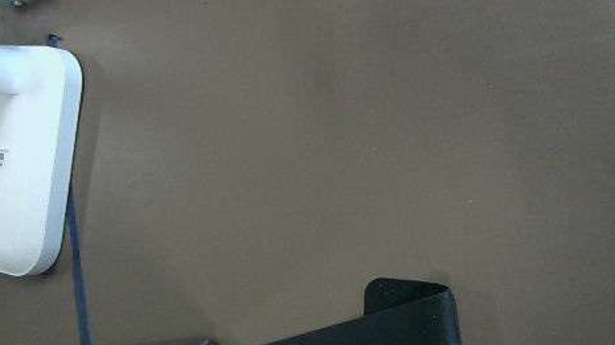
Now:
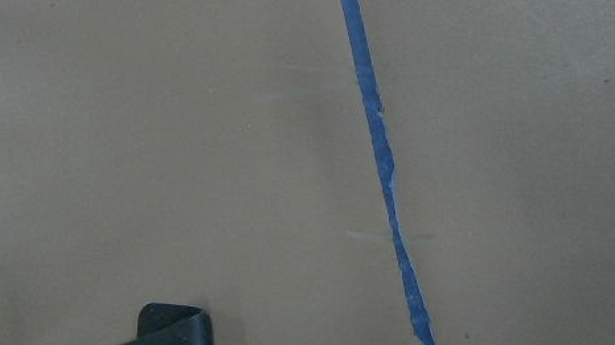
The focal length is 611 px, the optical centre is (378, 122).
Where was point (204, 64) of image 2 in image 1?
[430, 20]
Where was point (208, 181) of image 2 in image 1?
[442, 147]
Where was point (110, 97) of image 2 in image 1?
[317, 58]
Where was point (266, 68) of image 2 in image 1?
[509, 22]
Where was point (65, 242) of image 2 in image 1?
[272, 213]
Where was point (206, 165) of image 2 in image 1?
[439, 130]
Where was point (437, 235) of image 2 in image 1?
out of view
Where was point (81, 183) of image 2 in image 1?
[287, 150]
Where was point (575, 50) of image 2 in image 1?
out of view
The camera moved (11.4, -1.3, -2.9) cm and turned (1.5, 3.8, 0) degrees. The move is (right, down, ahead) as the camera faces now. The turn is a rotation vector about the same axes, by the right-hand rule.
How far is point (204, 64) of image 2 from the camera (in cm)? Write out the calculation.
Match in image 1: (430, 20)
Lens distortion: small
Corrected for the turn = (430, 20) rotated by (-1.5, -3.8, 0) degrees = (389, 37)
Parallax in x = 389 − 204 = 185 px
Pixels from centre = 389 − 378 = 11 px
Depth = (focal length × move right − pixels from centre × move ahead) ÷ parallax = (611 × 11.4 − 11 × (-2.9)) ÷ 185 = (6965.4 − (-31.9)) ÷ 185 = 6997.3 ÷ 185 = 37.8 cm
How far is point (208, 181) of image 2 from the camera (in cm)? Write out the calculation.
Match in image 1: (442, 147)
Lens distortion: small
Corrected for the turn = (442, 147) rotated by (-1.5, -3.8, 0) degrees = (401, 163)
Parallax in x = 401 − 208 = 193 px
Pixels from centre = 401 − 378 = 23 px
Depth = (focal length × move right − pixels from centre × move ahead) ÷ parallax = (611 × 11.4 − 23 × (-2.9)) ÷ 193 = (6965.4 − (-66.7)) ÷ 193 = 7032.1 ÷ 193 = 36.4 cm
